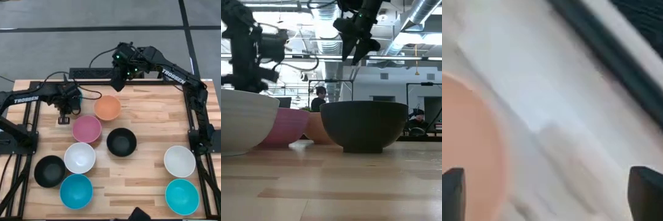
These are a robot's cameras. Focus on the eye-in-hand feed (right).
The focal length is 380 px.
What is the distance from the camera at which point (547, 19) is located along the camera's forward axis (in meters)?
0.37

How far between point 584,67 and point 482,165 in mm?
136

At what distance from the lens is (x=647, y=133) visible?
1.203 feet

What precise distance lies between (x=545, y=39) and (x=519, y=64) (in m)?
0.04

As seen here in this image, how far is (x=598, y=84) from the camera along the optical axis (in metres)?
0.37

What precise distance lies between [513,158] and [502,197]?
0.08 m

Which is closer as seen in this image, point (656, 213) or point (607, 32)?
point (656, 213)

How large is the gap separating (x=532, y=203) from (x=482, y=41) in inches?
6.33

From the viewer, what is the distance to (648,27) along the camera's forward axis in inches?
26.88

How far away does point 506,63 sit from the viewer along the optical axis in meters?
0.36

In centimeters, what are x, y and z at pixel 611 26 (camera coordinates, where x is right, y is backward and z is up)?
(5.5, -36.6, 7.9)

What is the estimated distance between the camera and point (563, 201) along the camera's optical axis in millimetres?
350

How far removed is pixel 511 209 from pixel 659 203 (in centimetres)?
27.2

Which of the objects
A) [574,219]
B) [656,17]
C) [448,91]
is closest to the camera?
[448,91]

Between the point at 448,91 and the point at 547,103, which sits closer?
the point at 448,91

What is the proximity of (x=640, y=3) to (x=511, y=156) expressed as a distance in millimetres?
451

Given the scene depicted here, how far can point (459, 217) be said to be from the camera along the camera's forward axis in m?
0.10

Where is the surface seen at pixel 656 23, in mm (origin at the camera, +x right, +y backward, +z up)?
(178, -685, 151)

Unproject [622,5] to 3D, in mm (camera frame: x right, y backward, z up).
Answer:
(121, -685, 185)

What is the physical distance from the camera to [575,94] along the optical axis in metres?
0.37

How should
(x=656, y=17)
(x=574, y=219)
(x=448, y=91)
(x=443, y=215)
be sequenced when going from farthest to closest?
(x=656, y=17) > (x=574, y=219) > (x=448, y=91) > (x=443, y=215)

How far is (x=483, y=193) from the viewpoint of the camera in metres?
0.30

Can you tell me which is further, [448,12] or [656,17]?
[656,17]
